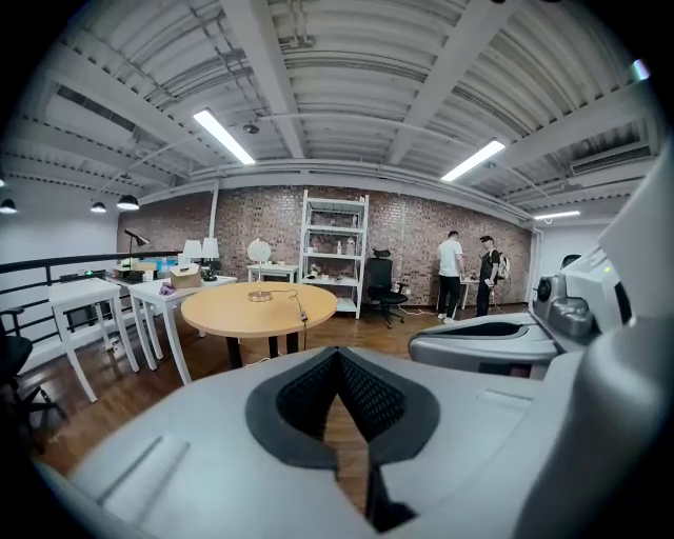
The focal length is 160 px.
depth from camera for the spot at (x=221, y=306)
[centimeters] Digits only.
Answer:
74.1
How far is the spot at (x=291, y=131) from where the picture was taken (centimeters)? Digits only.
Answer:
165.1
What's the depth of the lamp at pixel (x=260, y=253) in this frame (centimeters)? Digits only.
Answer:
82.7
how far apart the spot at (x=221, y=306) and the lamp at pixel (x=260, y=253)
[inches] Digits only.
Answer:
14.5
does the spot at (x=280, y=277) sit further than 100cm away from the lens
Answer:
yep
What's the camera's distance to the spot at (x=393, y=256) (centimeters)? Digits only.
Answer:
304.7
